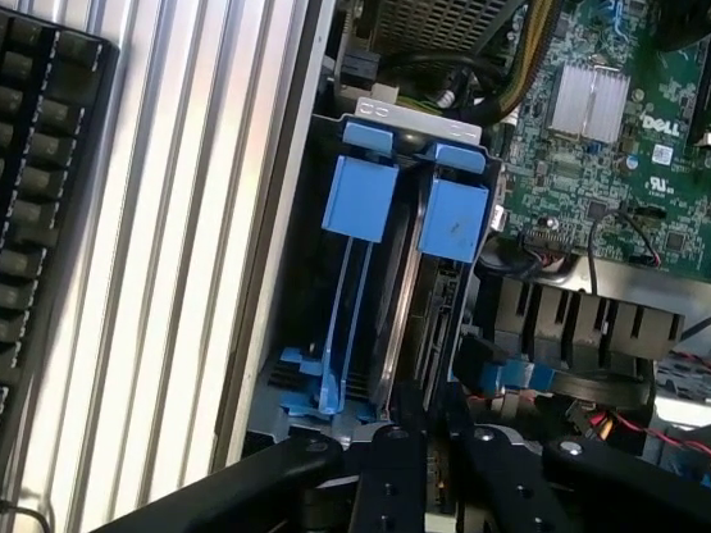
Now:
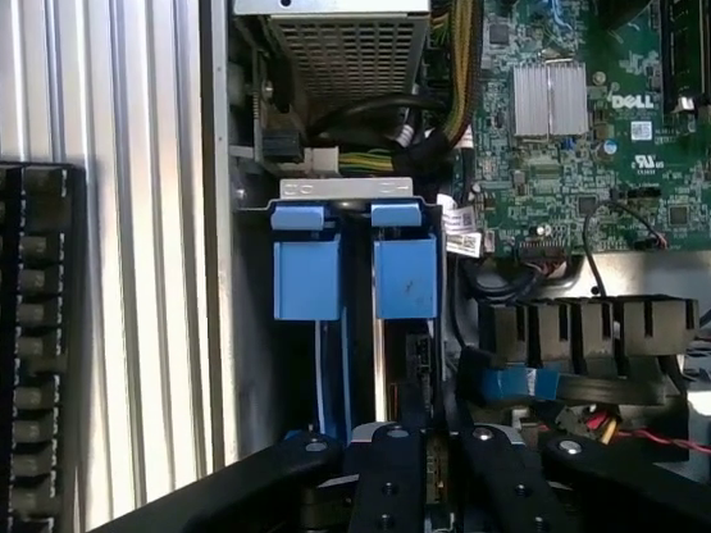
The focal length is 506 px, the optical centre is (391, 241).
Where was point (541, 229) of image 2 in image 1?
[551, 222]
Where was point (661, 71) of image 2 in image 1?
[694, 104]
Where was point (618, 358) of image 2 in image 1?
[602, 350]
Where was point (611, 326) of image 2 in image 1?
[603, 321]
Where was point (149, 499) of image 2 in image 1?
[106, 393]
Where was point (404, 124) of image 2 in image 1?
[447, 90]
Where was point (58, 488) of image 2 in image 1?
[19, 361]
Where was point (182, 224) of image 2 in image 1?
[204, 132]
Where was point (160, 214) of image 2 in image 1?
[184, 116]
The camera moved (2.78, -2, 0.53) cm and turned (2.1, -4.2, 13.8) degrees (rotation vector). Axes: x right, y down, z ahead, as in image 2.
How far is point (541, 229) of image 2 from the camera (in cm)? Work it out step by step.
In image 1: (551, 222)
Lens distortion: small
Without the rotation = (551, 222) rotated by (-2.1, 4.2, -13.8) degrees = (585, 197)
Shift in x = 585 − 541 = 44 px
Pixels from centre = 585 − 391 = 194 px
Depth = (focal length × move right − pixels from centre × move ahead) ÷ shift = (506 × 2.78 − 194 × 0.53) ÷ 44 = (1406.68 − 102.82) ÷ 44 = 1303.86 ÷ 44 = 29.6 cm
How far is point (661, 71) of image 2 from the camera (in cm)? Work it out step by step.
In image 1: (694, 104)
Lens distortion: small
Without the rotation = (694, 104) rotated by (-2.1, 4.2, -13.8) degrees = (701, 43)
Shift in x = 701 − 661 = 40 px
Pixels from centre = 701 − 391 = 310 px
Depth = (focal length × move right − pixels from centre × move ahead) ÷ shift = (506 × 2.78 − 310 × 0.53) ÷ 40 = (1406.68 − 164.3) ÷ 40 = 1242.38 ÷ 40 = 31.1 cm
